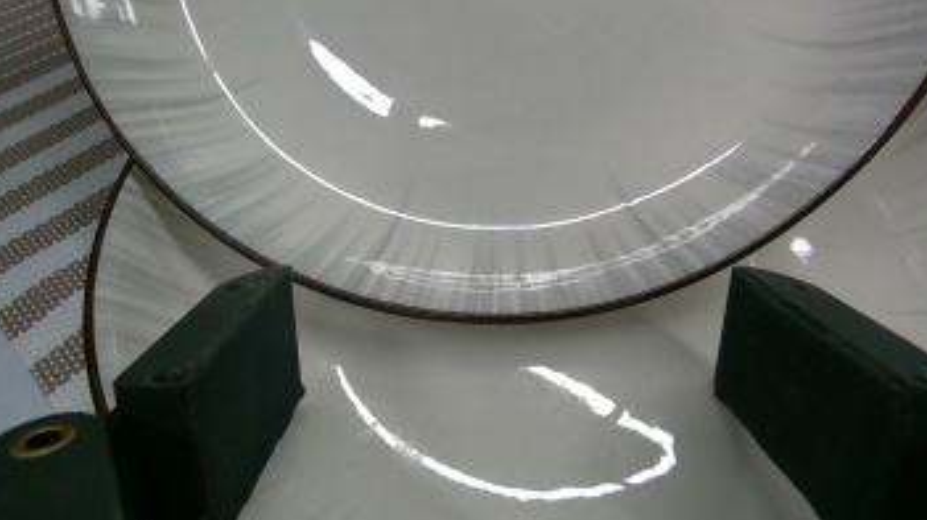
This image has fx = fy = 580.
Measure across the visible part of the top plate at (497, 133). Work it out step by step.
Physical size ≈ 15.9 cm
Edges: (120, 134), (886, 134)
Apparent size = 886 - 120 = 766 px
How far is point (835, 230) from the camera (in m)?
0.124
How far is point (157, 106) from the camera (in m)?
0.124
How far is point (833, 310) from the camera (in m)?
0.072
